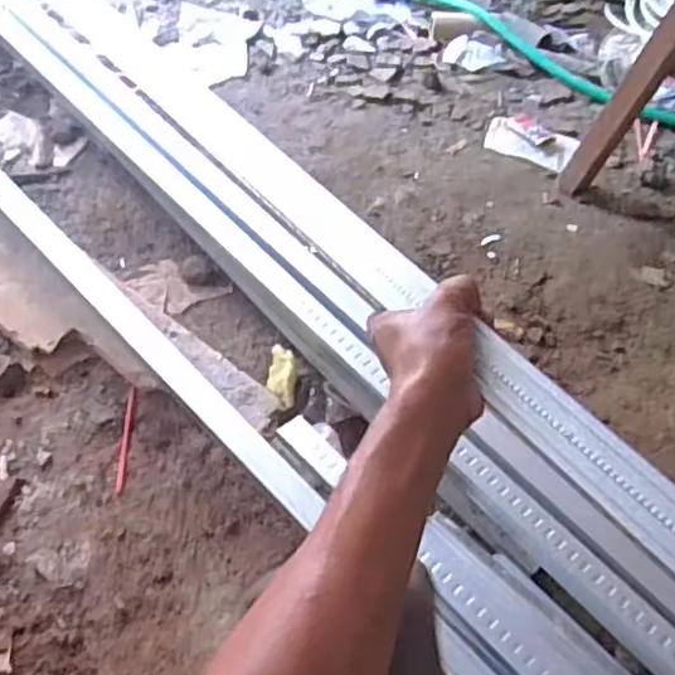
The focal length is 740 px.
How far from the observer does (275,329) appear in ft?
3.355

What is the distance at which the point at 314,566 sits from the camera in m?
0.365

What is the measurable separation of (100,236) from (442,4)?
94.0 cm

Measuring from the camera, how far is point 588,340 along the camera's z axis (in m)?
1.047

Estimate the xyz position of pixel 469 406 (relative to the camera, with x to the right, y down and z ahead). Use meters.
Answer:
(0.079, 0.042, 0.442)

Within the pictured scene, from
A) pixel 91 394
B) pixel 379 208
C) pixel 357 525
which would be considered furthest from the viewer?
pixel 379 208

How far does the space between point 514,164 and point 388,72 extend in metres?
0.356

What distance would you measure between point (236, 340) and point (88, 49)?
2.611 ft

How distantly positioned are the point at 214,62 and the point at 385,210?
1.782ft

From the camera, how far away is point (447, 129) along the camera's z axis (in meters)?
1.364

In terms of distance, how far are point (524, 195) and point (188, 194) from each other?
0.549 meters

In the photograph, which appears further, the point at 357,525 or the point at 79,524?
the point at 79,524

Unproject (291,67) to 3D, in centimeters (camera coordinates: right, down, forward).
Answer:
(-9.1, -53.0, 148.8)

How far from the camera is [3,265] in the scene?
3.389 feet

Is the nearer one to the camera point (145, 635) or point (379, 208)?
point (145, 635)

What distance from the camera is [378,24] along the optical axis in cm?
158.9

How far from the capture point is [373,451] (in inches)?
15.85

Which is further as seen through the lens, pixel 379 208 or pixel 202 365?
pixel 379 208

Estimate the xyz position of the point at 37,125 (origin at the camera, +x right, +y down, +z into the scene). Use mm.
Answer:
(-520, -365, 1301)

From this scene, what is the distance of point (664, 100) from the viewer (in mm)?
1431

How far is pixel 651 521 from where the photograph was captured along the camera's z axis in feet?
1.277

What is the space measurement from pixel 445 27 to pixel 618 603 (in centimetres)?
124.6

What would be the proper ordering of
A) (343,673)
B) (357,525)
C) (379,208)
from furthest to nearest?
(379,208) → (357,525) → (343,673)
